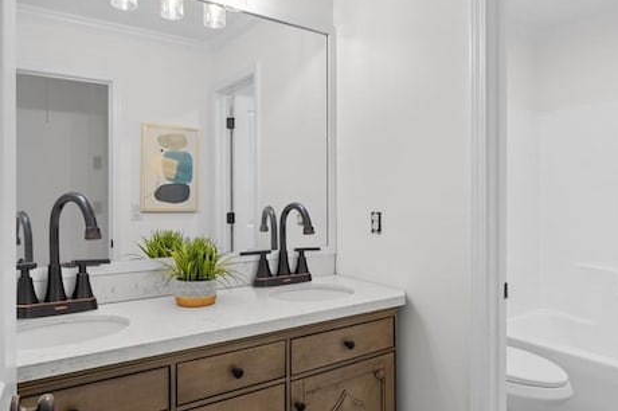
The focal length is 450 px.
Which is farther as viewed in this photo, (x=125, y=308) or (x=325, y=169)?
(x=325, y=169)

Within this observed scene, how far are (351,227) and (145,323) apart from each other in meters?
1.08

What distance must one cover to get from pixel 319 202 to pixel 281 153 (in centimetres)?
30

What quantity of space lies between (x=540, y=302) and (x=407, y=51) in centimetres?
238

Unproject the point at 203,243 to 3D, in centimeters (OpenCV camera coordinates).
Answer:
(-40, 14, 170)

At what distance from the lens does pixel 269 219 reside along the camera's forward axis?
2.09 meters

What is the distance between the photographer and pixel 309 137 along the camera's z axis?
2198 millimetres

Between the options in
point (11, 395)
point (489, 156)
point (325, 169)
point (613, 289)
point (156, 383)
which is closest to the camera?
point (11, 395)

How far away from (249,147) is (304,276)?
25.3 inches

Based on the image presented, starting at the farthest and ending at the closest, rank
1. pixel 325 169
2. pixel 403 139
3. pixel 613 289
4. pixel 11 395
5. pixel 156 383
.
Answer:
1. pixel 613 289
2. pixel 325 169
3. pixel 403 139
4. pixel 156 383
5. pixel 11 395

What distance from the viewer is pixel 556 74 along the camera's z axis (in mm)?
3213

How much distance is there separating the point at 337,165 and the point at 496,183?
2.68 feet

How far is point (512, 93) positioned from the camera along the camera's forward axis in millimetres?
3186

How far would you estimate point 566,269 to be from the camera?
128 inches

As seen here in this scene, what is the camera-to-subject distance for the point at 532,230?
3317 mm

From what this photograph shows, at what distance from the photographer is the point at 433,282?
177 cm

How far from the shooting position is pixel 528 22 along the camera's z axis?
309 cm

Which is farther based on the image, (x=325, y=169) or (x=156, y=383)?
(x=325, y=169)

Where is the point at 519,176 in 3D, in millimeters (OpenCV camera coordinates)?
(1467, -206, 3223)

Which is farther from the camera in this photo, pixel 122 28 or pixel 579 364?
pixel 579 364

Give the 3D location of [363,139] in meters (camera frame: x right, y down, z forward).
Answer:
(0.25, -0.31, 2.08)

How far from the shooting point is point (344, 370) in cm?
167

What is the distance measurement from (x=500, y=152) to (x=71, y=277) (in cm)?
158
